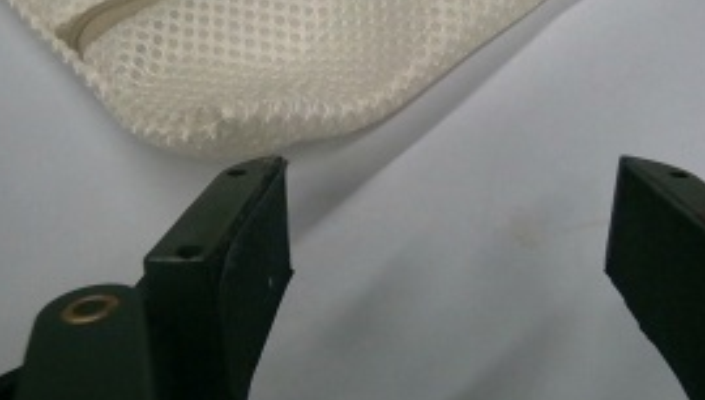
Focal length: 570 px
| the bag located at 236,24 distance to camera (inches) | 6.0 |
| closer one (the spot at pixel 604,267, the spot at pixel 157,50) | spot at pixel 604,267 |
| range to the spot at pixel 259,215 (inches) | 3.4 |
| 3D distance between the bag located at 236,24 and the spot at pixel 259,215 (inches) | 3.3 |
| the spot at pixel 254,142 z distance from camera (inches) | 5.2 |
| the spot at pixel 395,257 depth from viewpoint (inches) | 5.0 |
| distance camera to the spot at pixel 612,111 (inches) | 5.4 |
| the spot at pixel 157,50 / the spot at pixel 604,56 distance (inches) | 4.6 |
